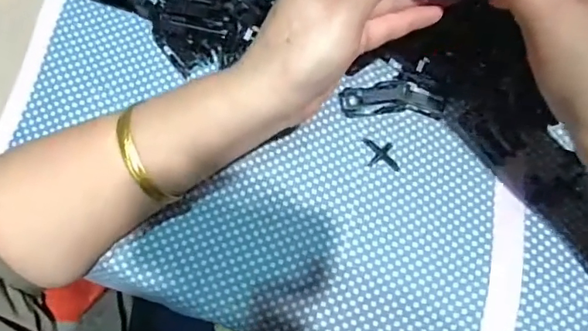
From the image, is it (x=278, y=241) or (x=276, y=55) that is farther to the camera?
(x=278, y=241)

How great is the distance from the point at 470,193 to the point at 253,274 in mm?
143

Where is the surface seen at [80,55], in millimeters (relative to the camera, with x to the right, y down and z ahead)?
(-143, -74, 325)

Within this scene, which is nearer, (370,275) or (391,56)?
(370,275)

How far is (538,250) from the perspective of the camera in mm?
292

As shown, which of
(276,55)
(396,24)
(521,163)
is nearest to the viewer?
(276,55)

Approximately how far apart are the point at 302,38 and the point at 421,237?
0.477 ft

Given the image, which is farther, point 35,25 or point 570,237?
point 35,25

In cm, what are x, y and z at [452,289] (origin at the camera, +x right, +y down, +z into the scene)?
(9.4, 7.3, 28.7)

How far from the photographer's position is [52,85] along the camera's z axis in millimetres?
319

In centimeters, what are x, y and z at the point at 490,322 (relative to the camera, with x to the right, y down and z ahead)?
(11.3, 9.1, 28.1)

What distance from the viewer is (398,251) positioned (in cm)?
29.2

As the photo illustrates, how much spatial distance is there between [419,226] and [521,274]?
0.065 m

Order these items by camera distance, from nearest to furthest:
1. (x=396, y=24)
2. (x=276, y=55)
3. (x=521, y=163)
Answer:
(x=276, y=55) → (x=396, y=24) → (x=521, y=163)

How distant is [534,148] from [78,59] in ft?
0.996

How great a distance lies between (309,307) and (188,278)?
0.240ft

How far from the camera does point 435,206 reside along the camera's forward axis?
0.985 ft

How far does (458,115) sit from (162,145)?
19.1 centimetres

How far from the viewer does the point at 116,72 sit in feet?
1.064

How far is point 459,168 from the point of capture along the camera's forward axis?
0.308 metres

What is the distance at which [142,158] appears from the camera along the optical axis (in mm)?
238

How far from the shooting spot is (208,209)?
298 mm

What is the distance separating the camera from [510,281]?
0.943 feet
